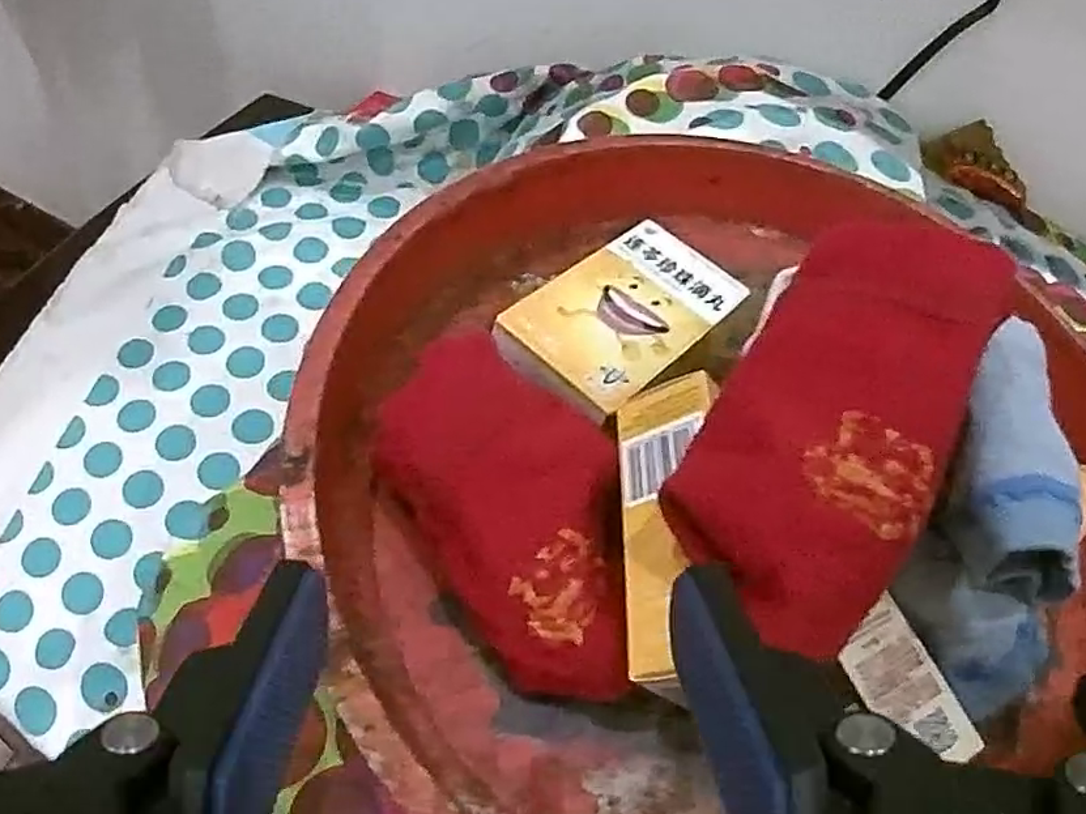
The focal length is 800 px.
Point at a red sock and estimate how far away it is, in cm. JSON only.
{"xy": [505, 476], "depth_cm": 21.1}
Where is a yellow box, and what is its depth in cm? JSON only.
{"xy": [635, 305], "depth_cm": 27.9}
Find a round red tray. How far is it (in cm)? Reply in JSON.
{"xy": [584, 812], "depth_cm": 19.2}
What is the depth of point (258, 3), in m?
0.636
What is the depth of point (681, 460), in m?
0.194
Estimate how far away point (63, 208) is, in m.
1.061
